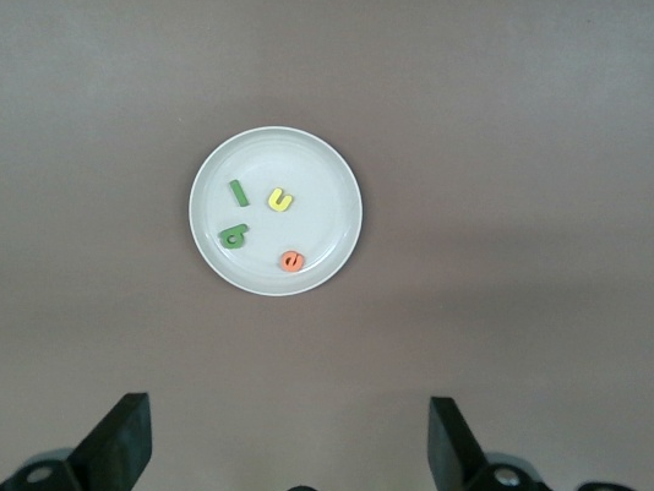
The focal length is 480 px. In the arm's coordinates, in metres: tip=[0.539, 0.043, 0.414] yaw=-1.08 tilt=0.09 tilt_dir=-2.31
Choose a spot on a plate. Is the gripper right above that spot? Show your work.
Plate: at (274, 198)
Going straight down, the gripper lands at: (302, 217)
Gap right in the image ≈ -0.032 m
Gap up in the image ≈ 0.023 m
Image right, in the arm's axes = (cos(yaw), sin(yaw)) = (cos(-1.08), sin(-1.08)) = (0.471, -0.882)
Image up, in the arm's axes = (-sin(yaw), cos(yaw)) = (0.882, 0.471)
Move = gap right × image right + gap up × image up = -0.032 × (0.471, -0.882) + 0.023 × (0.882, 0.471) = (0.005, 0.039) m
Goal = tip + move = (0.539, 0.043) + (0.005, 0.039) = (0.544, 0.082) m
Distance to move = √(0.005² + 0.039²) = 0.039 m
Lined up (within 0.02 m)? 0.039 ≥ 0.02, so no
